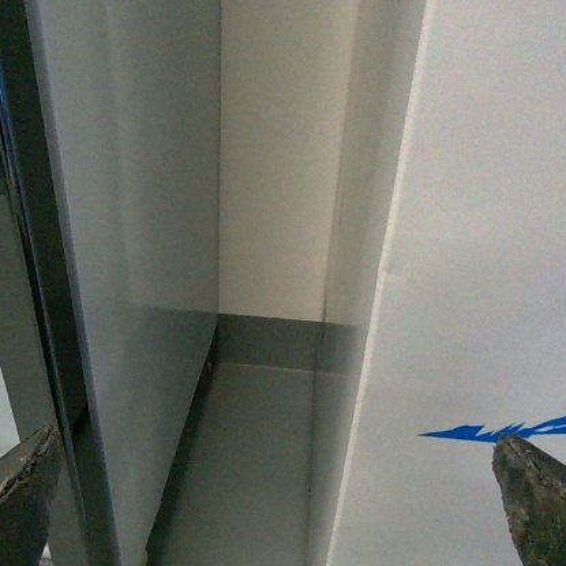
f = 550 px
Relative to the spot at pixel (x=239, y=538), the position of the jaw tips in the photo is higher.
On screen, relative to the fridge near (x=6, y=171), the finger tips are lower.
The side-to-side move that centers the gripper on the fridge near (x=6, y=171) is 4.5 in to the left.
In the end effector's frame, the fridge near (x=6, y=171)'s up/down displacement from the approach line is 0.3 in up.
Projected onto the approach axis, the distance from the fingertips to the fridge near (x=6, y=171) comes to 7.2 in.
